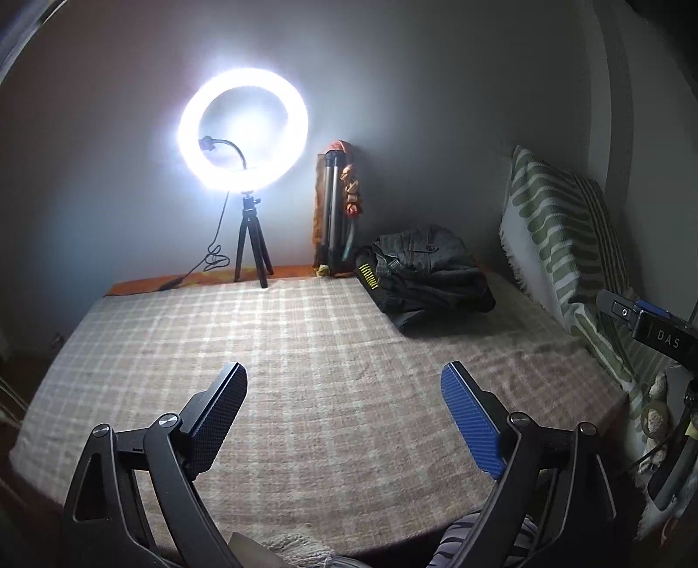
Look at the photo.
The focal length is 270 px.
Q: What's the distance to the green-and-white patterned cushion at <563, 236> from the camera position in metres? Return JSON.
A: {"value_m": 0.520}
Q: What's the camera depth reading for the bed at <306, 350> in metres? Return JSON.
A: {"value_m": 0.419}
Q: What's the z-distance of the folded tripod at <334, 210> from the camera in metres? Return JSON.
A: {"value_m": 0.575}
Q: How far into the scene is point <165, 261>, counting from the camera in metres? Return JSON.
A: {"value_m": 0.547}
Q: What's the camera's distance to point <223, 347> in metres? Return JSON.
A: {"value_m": 0.403}
